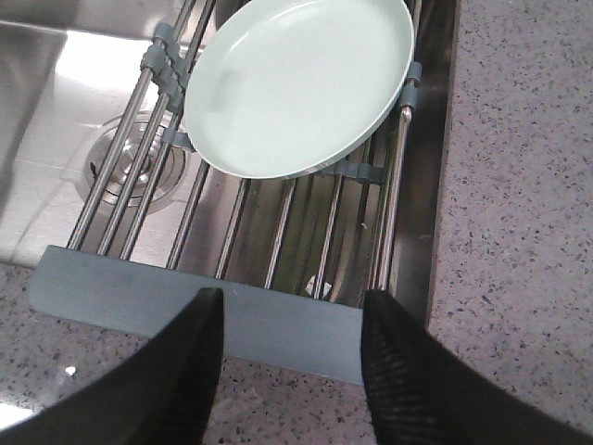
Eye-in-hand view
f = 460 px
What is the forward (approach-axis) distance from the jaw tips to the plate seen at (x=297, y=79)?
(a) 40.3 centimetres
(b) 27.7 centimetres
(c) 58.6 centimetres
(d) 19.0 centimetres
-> (b)
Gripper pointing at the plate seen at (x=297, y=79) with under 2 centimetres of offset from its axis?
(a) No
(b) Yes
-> (a)
